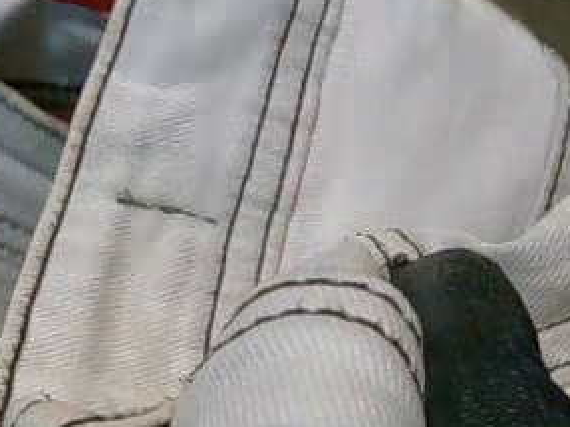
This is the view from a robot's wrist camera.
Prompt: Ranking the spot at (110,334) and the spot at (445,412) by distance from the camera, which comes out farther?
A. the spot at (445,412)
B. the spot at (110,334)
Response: B

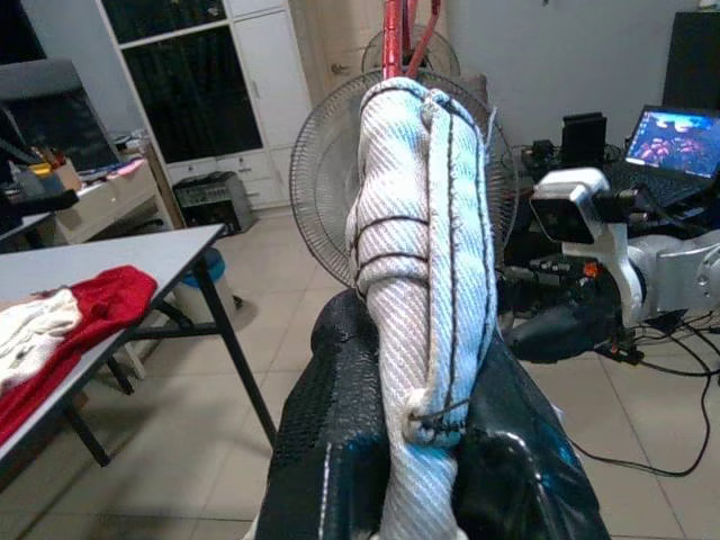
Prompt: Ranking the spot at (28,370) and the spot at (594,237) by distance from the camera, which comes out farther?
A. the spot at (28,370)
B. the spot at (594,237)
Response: A

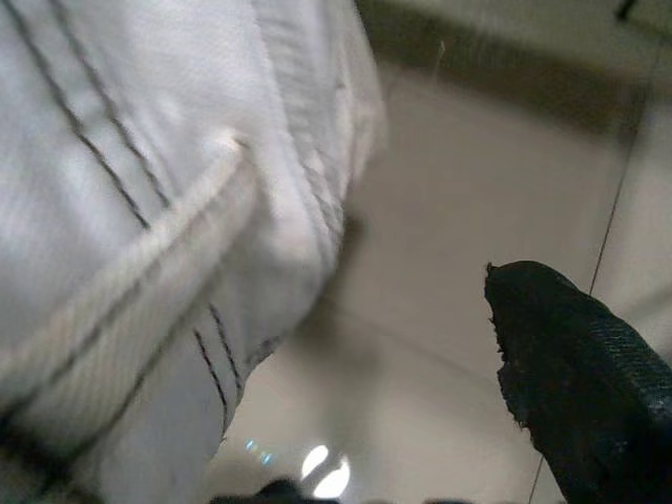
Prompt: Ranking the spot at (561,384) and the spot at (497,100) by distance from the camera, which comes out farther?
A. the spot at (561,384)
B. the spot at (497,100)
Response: B

